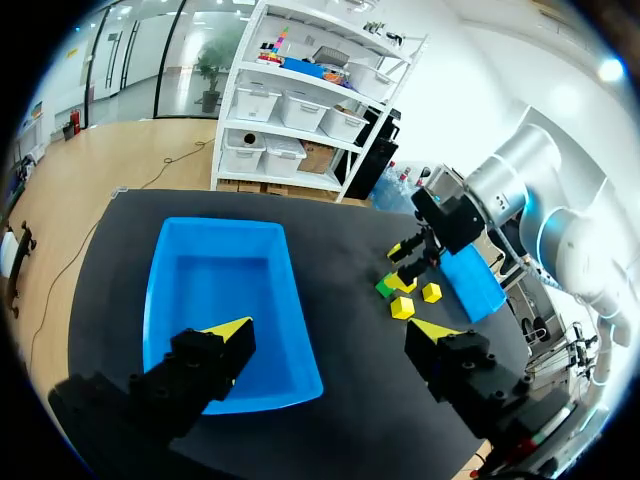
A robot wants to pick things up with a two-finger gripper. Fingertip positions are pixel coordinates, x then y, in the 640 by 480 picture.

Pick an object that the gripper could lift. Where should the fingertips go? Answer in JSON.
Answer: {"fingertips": [[423, 281], [436, 309]]}

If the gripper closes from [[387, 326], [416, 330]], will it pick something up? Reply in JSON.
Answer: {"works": false, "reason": "misses"}

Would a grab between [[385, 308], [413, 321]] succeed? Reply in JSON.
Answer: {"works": true}

